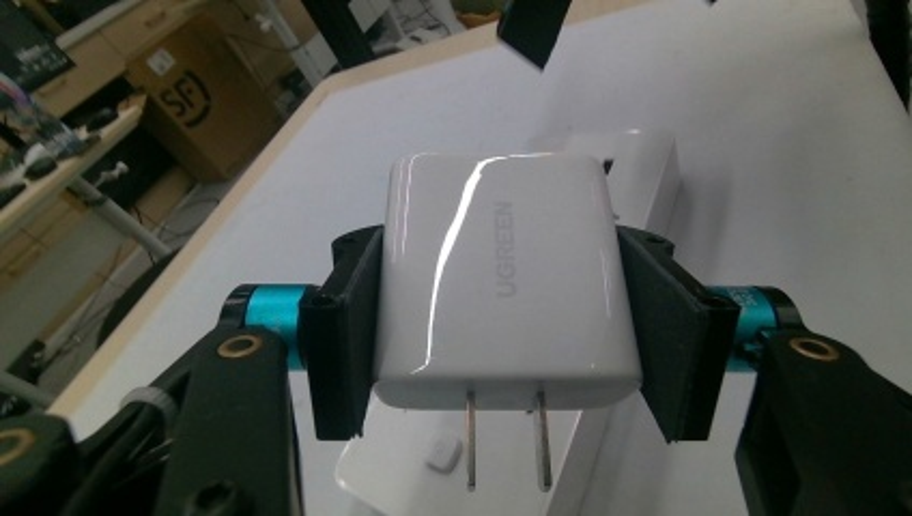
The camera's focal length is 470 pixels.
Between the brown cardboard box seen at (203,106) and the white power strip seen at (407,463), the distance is 268cm.
